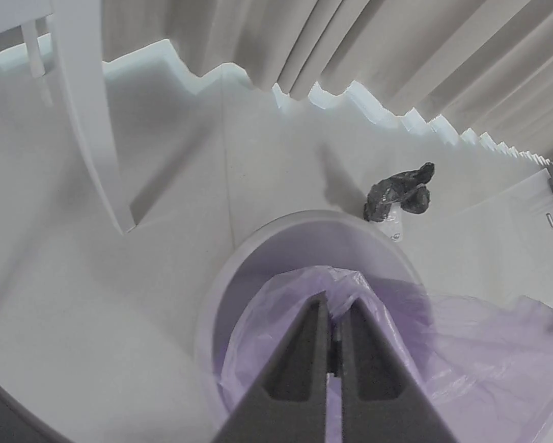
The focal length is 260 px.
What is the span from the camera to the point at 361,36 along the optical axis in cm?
47.1

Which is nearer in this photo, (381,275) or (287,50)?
(381,275)

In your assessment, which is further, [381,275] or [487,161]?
[487,161]

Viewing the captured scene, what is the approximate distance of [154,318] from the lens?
1.209ft

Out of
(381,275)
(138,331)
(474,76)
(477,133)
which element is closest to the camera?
(381,275)

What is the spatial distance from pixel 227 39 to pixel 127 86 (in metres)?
0.230

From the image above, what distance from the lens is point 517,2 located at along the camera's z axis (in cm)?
30.2

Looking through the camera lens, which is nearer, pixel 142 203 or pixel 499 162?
pixel 142 203

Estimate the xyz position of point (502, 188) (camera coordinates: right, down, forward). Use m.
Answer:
(1.045, -0.102, 0.952)

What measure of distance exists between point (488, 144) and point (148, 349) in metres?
1.594

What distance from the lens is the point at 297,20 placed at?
39.2 centimetres

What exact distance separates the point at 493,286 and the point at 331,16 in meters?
0.888

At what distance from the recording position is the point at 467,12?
390 mm

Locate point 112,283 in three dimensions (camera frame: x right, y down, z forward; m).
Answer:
(-0.235, 0.096, 0.361)

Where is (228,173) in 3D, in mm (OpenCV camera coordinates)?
(-91, -87, 490)

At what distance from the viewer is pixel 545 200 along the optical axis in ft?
4.020

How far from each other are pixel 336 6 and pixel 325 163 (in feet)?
1.106

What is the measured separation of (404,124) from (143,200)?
80.9cm

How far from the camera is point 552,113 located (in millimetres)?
836

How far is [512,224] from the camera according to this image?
0.874 m

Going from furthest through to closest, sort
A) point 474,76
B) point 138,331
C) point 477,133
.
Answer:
point 477,133 → point 474,76 → point 138,331

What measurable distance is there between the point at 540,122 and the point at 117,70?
1.827 m

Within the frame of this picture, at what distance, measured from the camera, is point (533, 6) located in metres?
0.325
